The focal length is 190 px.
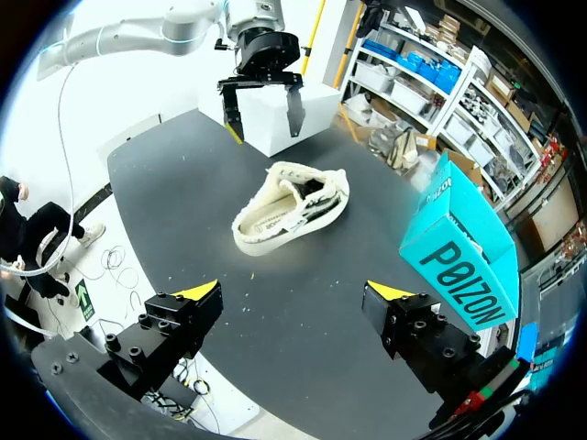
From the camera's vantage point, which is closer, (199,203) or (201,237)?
(201,237)

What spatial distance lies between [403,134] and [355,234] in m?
1.586

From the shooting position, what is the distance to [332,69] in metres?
1.759

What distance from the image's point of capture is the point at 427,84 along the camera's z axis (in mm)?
1240

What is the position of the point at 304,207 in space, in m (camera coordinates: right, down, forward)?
(0.015, -0.015, 0.294)

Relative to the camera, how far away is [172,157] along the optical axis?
0.413 metres

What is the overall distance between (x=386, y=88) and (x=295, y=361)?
243.9 cm

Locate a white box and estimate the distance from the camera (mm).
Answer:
(265, 138), 427 mm

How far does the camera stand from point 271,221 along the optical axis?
0.342 m

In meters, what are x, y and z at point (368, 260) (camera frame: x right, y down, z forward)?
(0.148, 0.087, 0.363)

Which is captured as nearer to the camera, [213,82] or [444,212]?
[444,212]

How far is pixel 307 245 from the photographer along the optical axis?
0.357 meters

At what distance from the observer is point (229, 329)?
9.80 inches

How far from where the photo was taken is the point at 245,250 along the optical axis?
0.311m

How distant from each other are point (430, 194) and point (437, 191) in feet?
0.124

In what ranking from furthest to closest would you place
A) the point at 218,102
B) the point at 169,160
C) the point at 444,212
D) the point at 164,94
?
the point at 164,94
the point at 218,102
the point at 169,160
the point at 444,212

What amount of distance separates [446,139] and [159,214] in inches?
101.14

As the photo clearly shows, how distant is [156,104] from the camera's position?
0.765 metres
